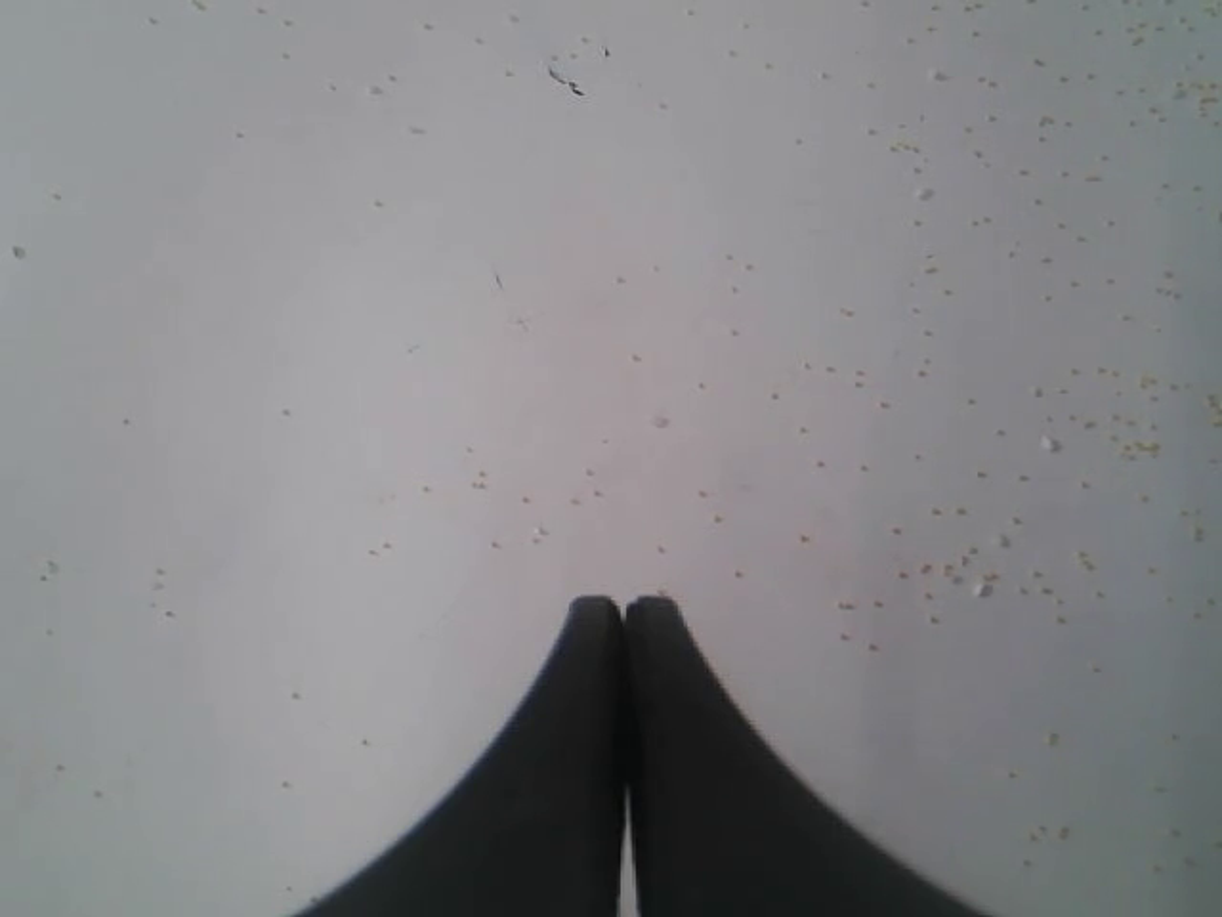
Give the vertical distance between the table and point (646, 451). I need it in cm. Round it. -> 0
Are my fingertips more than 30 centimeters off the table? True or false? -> False
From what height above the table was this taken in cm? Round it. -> 30
